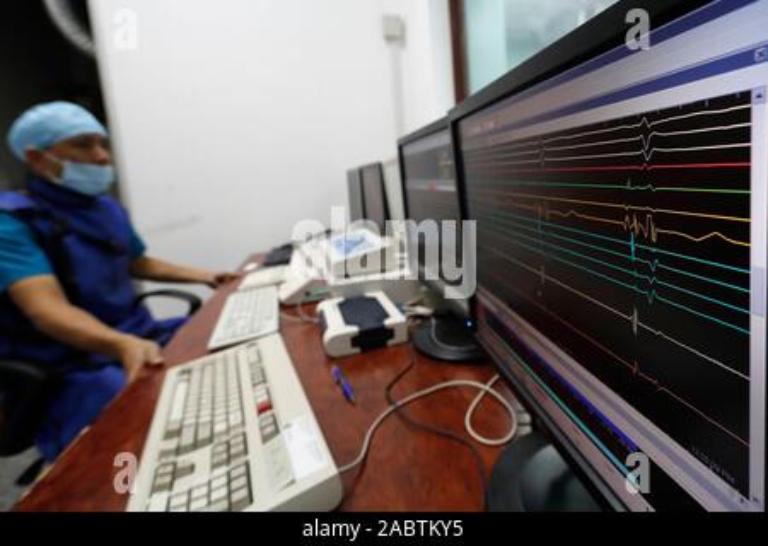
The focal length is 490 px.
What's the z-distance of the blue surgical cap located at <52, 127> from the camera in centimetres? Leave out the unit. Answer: 119.0
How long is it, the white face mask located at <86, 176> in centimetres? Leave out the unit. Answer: 17.9
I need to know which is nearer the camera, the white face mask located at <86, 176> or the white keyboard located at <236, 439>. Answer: white keyboard
